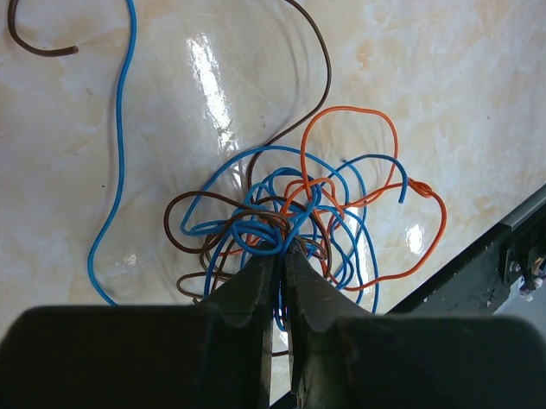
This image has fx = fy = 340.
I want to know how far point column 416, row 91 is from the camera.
approx. 0.221 metres

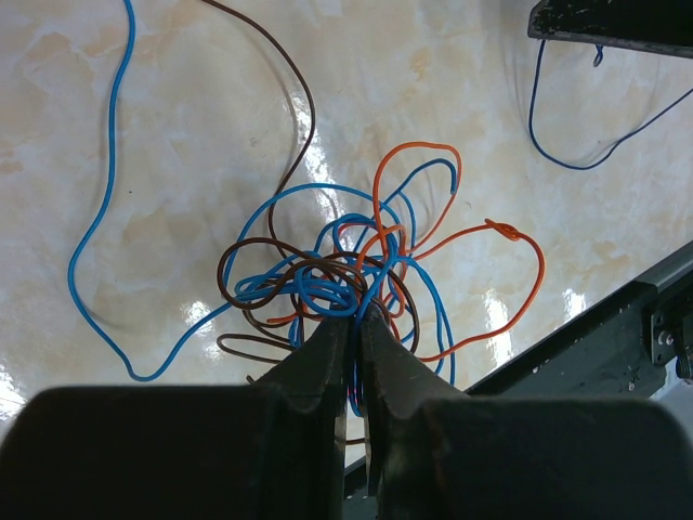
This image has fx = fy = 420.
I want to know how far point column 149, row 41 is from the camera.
approx. 0.162 metres

